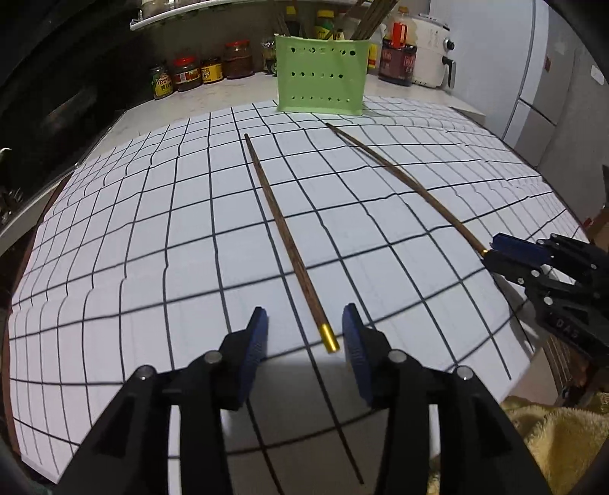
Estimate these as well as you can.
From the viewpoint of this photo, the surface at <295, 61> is 10 in away.
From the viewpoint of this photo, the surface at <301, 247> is 6 in away.
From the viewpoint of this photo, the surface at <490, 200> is 8 in away.
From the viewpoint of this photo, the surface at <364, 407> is 4 in away.
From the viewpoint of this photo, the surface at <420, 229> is 7 in away.
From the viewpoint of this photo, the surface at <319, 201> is 7 in away.
